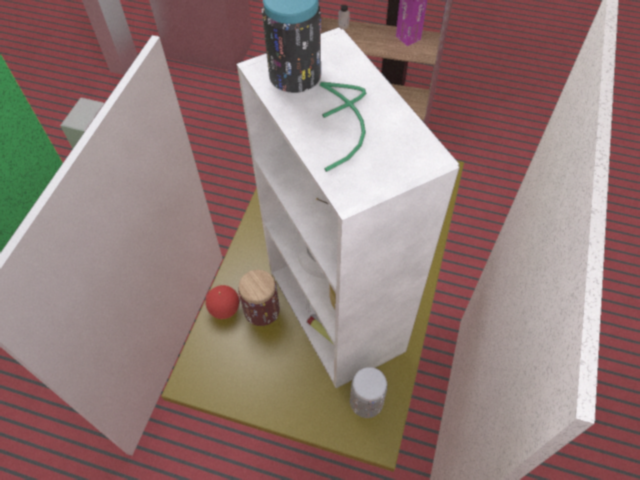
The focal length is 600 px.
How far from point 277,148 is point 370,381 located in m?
0.480

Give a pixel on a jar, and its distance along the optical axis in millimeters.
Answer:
(368, 392), 1143 millimeters

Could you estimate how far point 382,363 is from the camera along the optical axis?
1.300m

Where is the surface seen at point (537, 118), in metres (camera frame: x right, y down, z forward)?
(1.082, -0.604, 2.960)

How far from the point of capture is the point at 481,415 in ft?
4.393

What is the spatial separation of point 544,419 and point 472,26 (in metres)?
2.962

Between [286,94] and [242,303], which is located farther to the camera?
[242,303]

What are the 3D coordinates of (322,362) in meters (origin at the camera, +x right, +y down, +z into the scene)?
(0.005, 0.267, 1.296)

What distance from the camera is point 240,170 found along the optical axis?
279.9cm

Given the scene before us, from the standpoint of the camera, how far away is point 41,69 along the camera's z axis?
3191mm

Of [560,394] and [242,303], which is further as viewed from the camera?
[242,303]

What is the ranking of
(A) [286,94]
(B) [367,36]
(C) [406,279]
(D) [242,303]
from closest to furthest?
(A) [286,94], (C) [406,279], (D) [242,303], (B) [367,36]

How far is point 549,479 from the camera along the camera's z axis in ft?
6.705

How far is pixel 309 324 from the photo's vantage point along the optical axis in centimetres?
133.0

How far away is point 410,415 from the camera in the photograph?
7.111 feet

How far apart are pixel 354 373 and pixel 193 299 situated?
1202 millimetres

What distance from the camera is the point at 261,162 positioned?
1063 mm

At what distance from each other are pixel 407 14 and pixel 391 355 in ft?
4.806
